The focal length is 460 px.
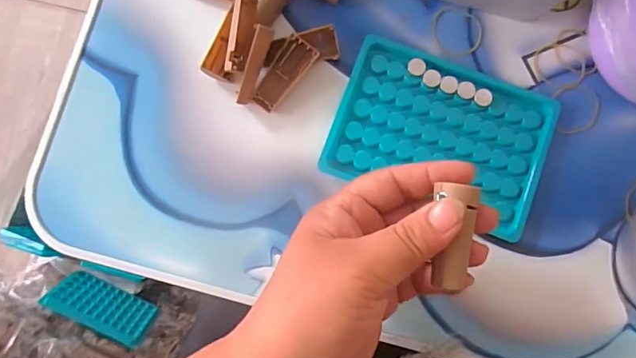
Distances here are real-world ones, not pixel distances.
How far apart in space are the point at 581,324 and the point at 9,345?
1.892ft

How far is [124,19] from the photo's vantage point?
308 millimetres

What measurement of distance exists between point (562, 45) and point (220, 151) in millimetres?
236

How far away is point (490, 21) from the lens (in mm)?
294

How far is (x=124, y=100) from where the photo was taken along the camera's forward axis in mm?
301

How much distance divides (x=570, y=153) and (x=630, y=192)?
0.045 metres

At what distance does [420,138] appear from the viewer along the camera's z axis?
286mm

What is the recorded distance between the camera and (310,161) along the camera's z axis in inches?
11.39

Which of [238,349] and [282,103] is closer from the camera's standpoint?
[238,349]

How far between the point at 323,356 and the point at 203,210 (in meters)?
0.137

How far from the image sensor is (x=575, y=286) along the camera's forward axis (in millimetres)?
280

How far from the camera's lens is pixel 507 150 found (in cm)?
28.3

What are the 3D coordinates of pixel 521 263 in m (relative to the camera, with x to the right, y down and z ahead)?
(0.130, 0.053, 0.285)

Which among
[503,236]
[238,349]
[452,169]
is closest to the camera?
[238,349]

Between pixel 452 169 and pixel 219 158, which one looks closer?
pixel 452 169

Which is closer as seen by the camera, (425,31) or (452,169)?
(452,169)

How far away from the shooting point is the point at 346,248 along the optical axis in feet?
0.673

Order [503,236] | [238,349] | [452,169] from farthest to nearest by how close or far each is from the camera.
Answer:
[503,236] → [452,169] → [238,349]

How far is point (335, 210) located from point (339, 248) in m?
0.023

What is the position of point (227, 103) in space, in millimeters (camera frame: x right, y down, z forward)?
(-58, -49, 299)

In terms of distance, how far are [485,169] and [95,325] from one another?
0.532 m

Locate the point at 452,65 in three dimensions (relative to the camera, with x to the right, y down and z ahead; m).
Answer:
(0.087, -0.074, 0.288)

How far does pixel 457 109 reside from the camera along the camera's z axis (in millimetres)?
288
